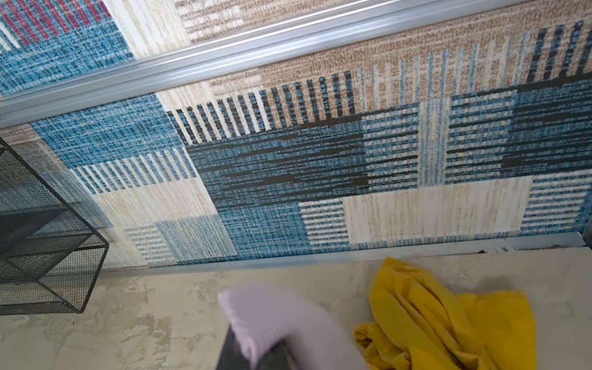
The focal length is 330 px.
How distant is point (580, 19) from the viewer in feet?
1.154

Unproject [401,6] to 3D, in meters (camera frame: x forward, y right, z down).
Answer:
(0.303, 0.095, -0.155)

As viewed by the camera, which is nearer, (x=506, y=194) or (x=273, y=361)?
(x=273, y=361)

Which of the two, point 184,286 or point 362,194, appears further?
point 184,286

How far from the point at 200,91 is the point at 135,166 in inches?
7.20

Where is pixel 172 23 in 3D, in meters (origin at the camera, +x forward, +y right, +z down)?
(0.331, -0.136, -0.167)

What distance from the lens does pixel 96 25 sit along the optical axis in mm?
329

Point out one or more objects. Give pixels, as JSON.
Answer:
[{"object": "pale fabric", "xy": [310, 335]}]

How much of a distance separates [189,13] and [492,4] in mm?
288

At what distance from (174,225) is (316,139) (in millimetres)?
313

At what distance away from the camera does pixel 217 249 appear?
63.3 cm

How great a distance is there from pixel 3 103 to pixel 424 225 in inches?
24.86

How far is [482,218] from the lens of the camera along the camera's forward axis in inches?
21.93

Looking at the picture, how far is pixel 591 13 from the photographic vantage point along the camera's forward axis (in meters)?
0.347

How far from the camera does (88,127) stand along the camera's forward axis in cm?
43.8

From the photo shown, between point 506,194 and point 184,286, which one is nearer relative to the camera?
point 506,194

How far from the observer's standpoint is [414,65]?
1.256 feet

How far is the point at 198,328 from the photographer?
55.2cm
